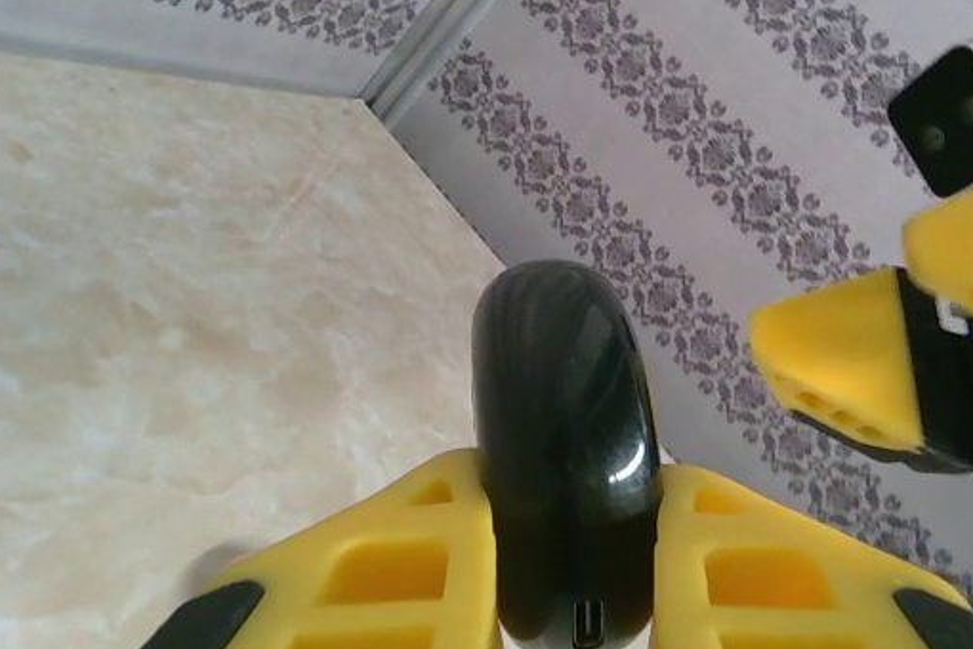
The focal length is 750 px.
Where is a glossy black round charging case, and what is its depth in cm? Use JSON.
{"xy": [561, 436], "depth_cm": 7.6}
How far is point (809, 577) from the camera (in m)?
0.07
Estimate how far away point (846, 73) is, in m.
0.64
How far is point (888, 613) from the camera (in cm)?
5.9
